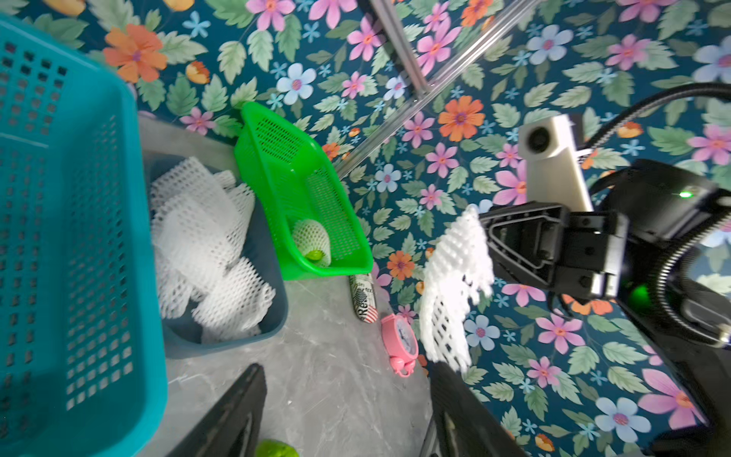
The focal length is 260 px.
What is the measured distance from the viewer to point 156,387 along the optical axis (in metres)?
0.18

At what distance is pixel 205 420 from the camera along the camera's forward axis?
0.225ft

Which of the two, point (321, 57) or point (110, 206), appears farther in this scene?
point (321, 57)

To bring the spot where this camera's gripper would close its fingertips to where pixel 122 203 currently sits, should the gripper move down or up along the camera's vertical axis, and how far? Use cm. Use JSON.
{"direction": "up", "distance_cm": 7.3}

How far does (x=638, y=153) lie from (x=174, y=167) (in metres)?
0.88

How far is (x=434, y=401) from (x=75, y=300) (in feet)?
1.01

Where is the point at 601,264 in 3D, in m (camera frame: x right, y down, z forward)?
(0.178, 0.023, 0.183)

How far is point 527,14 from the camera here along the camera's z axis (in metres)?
0.64

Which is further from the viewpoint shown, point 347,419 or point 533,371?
point 533,371

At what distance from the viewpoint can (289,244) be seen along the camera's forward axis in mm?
383

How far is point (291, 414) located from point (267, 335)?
132 mm

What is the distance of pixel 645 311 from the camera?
229 millimetres

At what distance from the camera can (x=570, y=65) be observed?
1.971ft

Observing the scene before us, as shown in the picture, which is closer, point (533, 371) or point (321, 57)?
point (321, 57)

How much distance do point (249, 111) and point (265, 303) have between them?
0.35 metres

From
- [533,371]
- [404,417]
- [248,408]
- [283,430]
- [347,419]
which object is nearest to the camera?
[248,408]

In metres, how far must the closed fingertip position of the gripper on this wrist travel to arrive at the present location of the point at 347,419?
0.41

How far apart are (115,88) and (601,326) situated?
938mm

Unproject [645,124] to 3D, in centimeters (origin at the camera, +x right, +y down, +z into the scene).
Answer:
(62.2, -21.2, 54.3)

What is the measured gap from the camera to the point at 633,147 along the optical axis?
552 millimetres

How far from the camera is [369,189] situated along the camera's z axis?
87.2cm

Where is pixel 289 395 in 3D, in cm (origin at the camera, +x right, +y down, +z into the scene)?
(-9.2, 22.1, 36.5)

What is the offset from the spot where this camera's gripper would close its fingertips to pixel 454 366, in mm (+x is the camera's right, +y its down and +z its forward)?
(61, 27, 60)

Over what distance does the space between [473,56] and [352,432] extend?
0.86 meters

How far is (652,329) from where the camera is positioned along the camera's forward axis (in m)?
0.23

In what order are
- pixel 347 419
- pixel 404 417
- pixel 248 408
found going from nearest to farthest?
pixel 248 408 → pixel 347 419 → pixel 404 417

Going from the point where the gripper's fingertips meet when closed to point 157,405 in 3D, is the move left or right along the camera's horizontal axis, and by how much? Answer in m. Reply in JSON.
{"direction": "left", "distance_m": 0.133}
